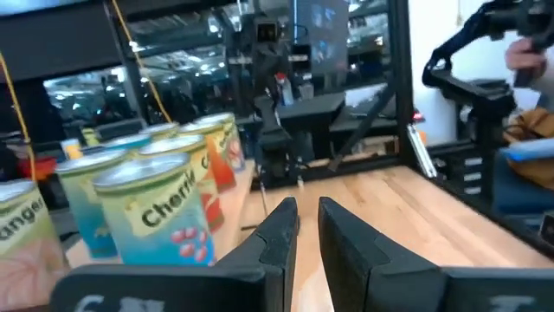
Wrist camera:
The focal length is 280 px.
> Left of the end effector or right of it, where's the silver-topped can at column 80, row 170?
left
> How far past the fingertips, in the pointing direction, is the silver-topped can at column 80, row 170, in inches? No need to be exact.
5
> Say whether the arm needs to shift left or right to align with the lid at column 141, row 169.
left
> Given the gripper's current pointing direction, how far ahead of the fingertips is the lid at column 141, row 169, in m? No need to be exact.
0.08
